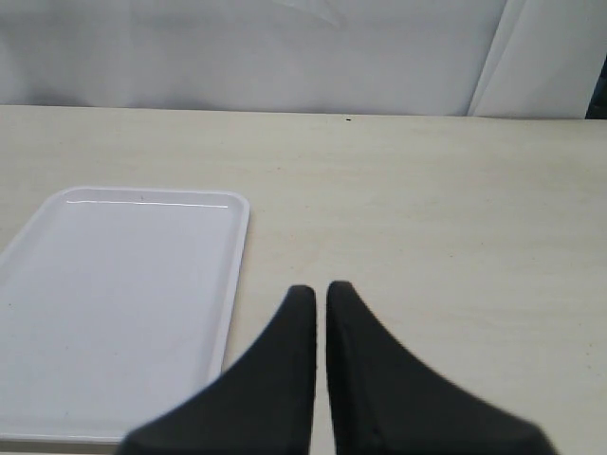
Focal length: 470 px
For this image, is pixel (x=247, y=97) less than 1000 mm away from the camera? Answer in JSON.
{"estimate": true}

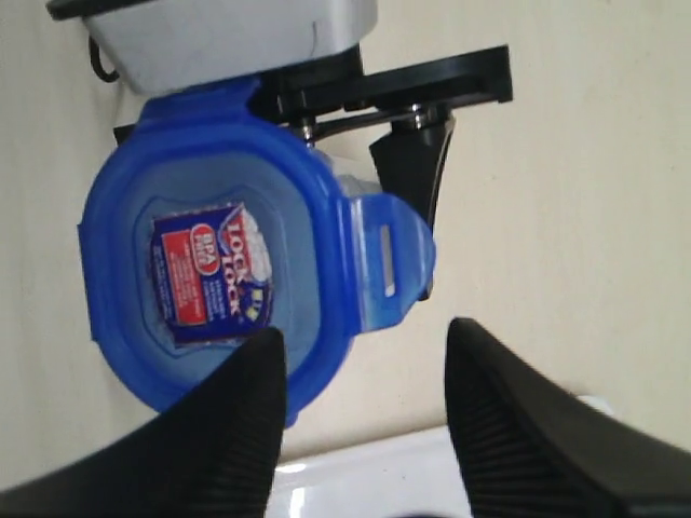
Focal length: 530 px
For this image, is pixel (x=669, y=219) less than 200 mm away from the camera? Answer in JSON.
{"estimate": false}

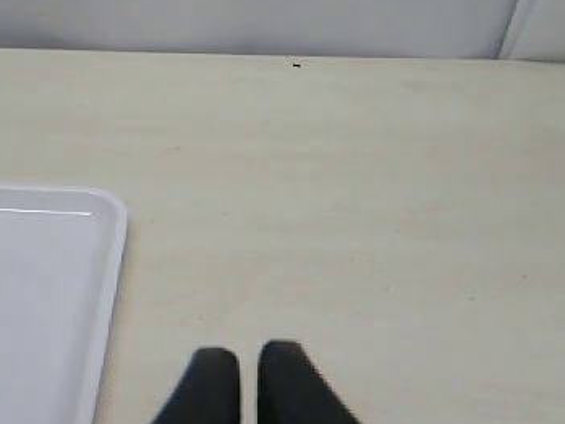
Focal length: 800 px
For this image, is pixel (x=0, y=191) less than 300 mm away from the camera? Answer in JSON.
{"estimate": false}

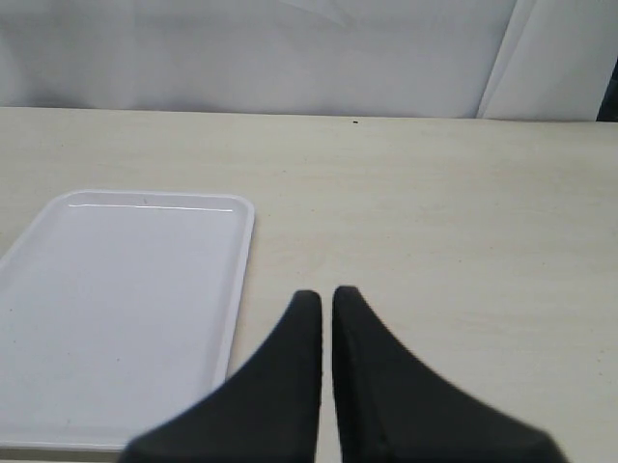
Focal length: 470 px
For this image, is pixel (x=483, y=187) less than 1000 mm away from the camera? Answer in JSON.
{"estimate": true}

